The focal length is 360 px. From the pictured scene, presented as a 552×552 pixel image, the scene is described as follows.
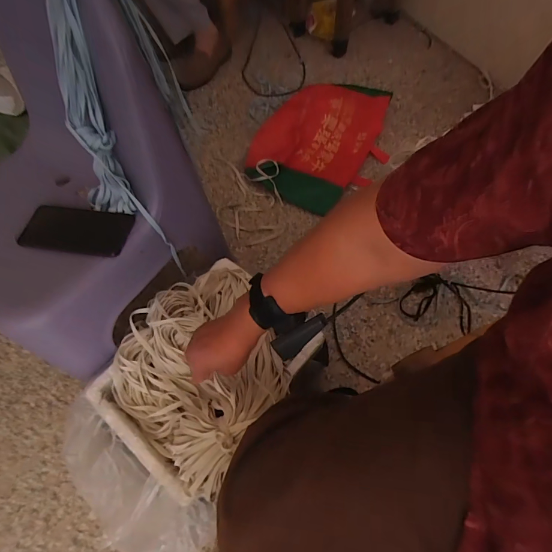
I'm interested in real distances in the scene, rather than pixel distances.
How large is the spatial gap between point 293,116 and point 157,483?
958 millimetres

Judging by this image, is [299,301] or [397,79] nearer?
[299,301]

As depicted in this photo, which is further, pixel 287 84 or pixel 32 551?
pixel 287 84

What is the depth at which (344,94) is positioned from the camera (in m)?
1.02

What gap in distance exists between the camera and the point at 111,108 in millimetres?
483

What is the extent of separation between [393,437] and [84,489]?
520 mm

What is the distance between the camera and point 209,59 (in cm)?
124.0

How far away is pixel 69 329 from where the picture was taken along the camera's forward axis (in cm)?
52.2

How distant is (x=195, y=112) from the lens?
1126 millimetres

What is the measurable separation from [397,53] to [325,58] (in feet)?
0.72

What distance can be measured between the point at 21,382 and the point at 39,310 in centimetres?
39.3

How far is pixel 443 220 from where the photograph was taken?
0.24 meters

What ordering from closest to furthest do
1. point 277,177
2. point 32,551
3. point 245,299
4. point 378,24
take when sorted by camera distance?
point 245,299 < point 32,551 < point 277,177 < point 378,24

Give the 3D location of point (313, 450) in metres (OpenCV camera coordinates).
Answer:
(0.034, 0.157, 0.323)

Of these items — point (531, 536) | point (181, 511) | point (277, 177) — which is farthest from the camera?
point (277, 177)

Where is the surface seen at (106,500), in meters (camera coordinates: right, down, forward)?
(-0.260, 0.344, 0.550)

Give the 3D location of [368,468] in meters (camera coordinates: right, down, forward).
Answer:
(0.077, 0.160, 0.299)

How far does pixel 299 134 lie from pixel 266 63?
12.87 inches

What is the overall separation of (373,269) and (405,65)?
1.02 meters

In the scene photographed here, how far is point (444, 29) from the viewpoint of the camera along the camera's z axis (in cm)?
130.0

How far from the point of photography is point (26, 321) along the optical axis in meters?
0.49

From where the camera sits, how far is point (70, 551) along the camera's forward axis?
625 millimetres

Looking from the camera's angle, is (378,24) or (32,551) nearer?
(32,551)
